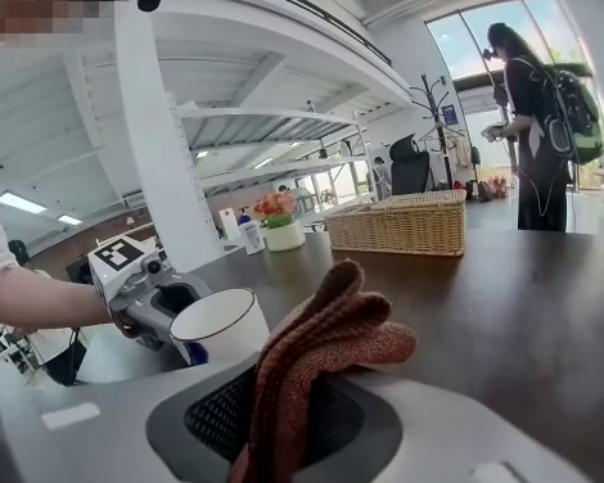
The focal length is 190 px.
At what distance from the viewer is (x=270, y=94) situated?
2.818 m

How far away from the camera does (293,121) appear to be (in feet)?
5.424

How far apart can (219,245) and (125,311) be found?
0.834 meters

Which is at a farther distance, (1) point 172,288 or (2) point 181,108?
(2) point 181,108

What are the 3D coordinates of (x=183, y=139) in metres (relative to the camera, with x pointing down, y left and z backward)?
(-0.558, 0.616, -0.861)

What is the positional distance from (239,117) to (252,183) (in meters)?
0.537

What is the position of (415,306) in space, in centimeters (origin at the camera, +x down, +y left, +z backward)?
(8.1, -14.9, -22.6)

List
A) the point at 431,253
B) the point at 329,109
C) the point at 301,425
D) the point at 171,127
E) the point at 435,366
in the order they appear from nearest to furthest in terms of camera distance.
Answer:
the point at 301,425 < the point at 435,366 < the point at 431,253 < the point at 171,127 < the point at 329,109

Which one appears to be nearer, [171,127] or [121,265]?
[121,265]

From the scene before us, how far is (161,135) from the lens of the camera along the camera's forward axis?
74.4cm

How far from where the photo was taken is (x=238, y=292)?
16.3cm

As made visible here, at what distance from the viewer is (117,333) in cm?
31.7

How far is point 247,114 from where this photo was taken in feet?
3.907

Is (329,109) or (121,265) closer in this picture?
(121,265)

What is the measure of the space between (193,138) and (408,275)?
64.21 inches

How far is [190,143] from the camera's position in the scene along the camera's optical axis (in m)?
1.332

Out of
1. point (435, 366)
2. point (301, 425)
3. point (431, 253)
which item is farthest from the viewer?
point (431, 253)

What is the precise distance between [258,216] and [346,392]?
0.573 m

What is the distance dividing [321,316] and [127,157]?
4176 millimetres

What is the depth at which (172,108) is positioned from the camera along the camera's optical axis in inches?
31.29

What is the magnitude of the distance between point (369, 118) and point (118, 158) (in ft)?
19.363

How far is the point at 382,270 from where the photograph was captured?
34.2 cm

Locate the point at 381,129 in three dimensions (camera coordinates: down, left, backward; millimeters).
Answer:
(-3087, -2190, -4823)
